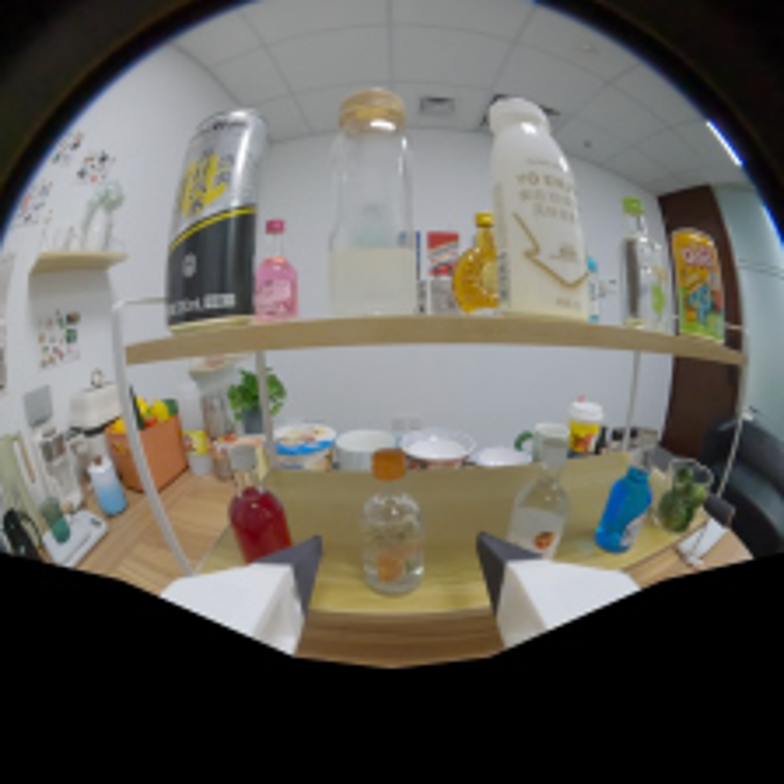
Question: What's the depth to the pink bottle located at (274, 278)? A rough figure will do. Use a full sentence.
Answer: The depth of the pink bottle located at (274, 278) is 230 mm.

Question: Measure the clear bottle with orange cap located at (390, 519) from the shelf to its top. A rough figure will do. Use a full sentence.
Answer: In this pose, the height of the clear bottle with orange cap located at (390, 519) is 95 mm.

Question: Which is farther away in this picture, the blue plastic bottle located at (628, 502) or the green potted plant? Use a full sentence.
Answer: Of the pair the blue plastic bottle located at (628, 502) and the green potted plant, the one farther out is the green potted plant.

